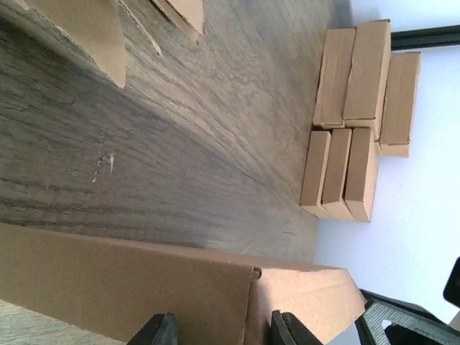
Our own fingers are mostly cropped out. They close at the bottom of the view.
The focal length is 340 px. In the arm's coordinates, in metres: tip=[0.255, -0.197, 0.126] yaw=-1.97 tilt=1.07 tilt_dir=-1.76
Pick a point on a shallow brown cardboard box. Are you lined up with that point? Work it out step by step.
Shallow brown cardboard box: pixel (103, 286)
Where the gripper would land if lowered vertically: (220, 331)
Offset right in the image ≈ -0.002 m
Offset up in the image ≈ 0.004 m
Image right, in the arm's axes = (cos(yaw), sin(yaw)) = (cos(-1.97), sin(-1.97)) = (-0.389, -0.921)
Image up, in the arm's axes = (-sin(yaw), cos(yaw)) = (0.921, -0.389)
Move = offset right · image right + offset up · image up = -0.002 · (-0.389, -0.921) + 0.004 · (0.921, -0.389) = (0.004, 0.000) m
New position = tip + move = (0.255, -0.197) + (0.004, 0.000) = (0.259, -0.197) m
Distance to move = √(0.004² + 0.000²) = 0.004 m
Lined up (within 0.02 m)? 0.004 < 0.02, so yes
